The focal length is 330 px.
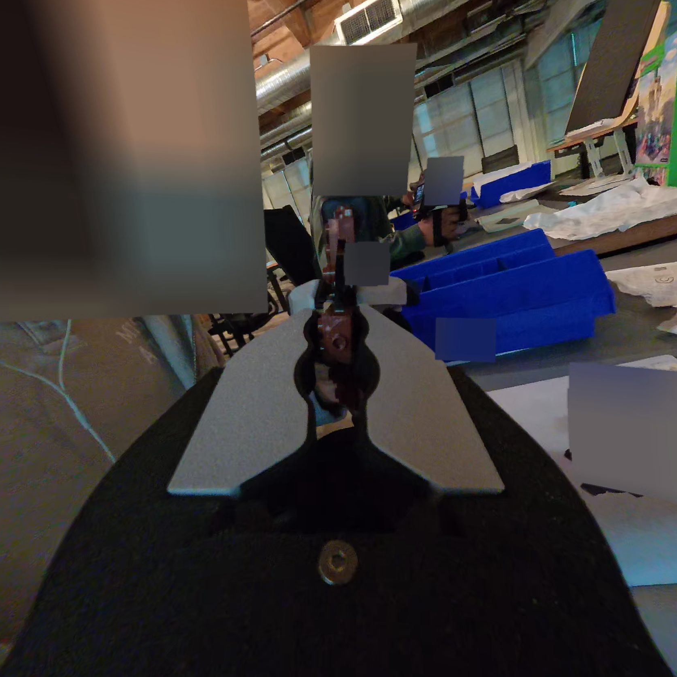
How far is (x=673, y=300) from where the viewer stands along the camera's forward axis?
374mm

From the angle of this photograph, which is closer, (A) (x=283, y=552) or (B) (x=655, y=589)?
(A) (x=283, y=552)

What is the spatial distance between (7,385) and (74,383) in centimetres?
2.7

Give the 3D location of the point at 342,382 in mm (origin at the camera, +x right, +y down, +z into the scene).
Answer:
(2, 17, 127)

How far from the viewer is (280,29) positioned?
3.909 m

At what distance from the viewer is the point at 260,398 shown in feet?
0.274

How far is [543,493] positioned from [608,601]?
17mm

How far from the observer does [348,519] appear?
0.258 meters

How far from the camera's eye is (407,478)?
2.59 inches

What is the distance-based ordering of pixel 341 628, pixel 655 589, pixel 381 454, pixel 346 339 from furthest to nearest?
pixel 655 589 → pixel 346 339 → pixel 381 454 → pixel 341 628

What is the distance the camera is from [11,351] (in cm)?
16.2

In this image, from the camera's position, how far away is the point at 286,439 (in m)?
0.073

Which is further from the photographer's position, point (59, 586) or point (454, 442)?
point (454, 442)

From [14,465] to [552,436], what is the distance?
346 mm

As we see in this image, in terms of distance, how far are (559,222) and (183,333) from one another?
2.462ft

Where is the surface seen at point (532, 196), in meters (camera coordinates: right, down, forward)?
(0.762, -0.555, 1.267)

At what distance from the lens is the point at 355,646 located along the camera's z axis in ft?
0.137

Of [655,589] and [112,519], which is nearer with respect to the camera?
[112,519]

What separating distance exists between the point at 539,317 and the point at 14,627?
443mm

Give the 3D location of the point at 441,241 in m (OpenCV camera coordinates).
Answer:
(0.279, -0.260, 0.878)

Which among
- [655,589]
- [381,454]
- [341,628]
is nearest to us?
[341,628]

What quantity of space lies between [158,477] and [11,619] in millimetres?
141

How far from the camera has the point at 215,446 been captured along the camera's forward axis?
0.234ft
